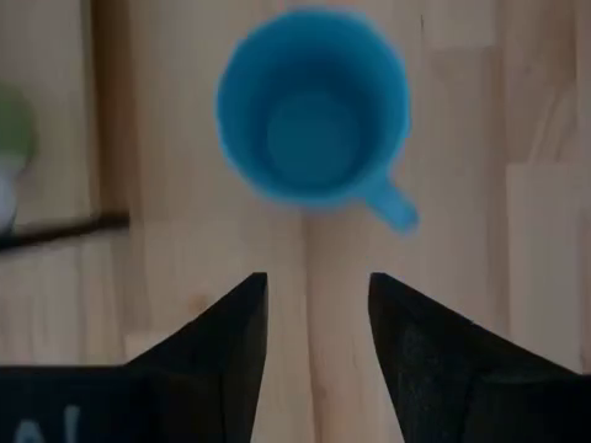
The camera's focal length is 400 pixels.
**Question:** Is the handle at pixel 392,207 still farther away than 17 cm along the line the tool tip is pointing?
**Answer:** No.

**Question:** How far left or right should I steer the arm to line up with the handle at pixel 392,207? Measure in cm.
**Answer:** 3.9 cm to the right.

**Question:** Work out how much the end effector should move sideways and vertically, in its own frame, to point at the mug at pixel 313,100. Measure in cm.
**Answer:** 0.5 cm to the right / 4.4 cm up.

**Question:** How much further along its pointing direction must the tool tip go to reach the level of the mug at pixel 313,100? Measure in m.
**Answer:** 0.177 m.

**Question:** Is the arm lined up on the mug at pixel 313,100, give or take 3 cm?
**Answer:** No.

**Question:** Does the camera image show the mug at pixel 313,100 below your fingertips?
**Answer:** No.

